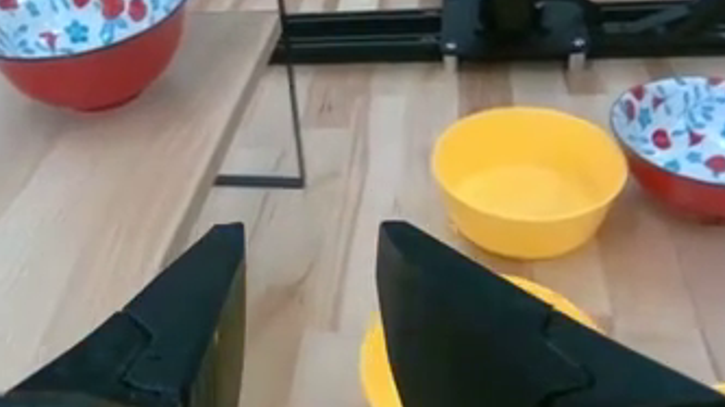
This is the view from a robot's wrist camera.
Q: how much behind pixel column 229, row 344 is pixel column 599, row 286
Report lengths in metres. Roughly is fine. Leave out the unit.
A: 0.37
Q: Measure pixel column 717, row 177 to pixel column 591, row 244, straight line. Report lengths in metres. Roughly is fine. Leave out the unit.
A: 0.10
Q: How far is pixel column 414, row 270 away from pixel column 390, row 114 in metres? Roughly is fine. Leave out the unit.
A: 0.53
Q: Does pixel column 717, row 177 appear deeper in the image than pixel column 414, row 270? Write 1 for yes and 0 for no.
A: 1
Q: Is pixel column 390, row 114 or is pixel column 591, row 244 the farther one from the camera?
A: pixel column 390, row 114
